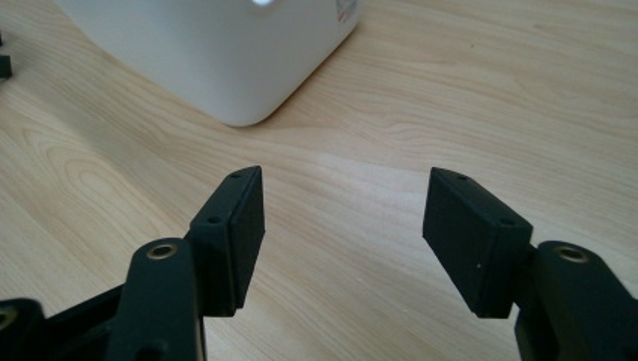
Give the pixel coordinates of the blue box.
The camera can't see the blue box from here.
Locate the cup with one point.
I'd need a view that shows the cup, and this one doesn't.
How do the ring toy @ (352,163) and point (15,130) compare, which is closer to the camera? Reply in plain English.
This photo doesn't show any ring toy.
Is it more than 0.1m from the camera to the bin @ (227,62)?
Yes
